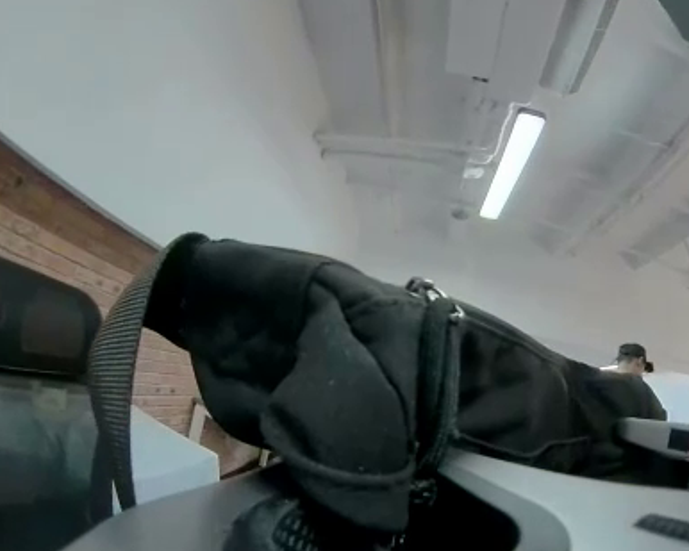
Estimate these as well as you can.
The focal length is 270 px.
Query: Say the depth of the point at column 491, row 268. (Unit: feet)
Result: 10.1
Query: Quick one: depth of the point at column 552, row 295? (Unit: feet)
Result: 9.2
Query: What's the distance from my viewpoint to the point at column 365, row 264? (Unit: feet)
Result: 11.3
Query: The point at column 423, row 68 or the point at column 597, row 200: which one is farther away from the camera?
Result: point at column 597, row 200
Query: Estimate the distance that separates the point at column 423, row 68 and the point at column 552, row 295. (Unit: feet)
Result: 9.5
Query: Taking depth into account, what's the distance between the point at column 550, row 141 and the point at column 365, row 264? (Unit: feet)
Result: 7.9
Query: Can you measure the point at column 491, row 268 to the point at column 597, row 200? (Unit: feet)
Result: 4.7
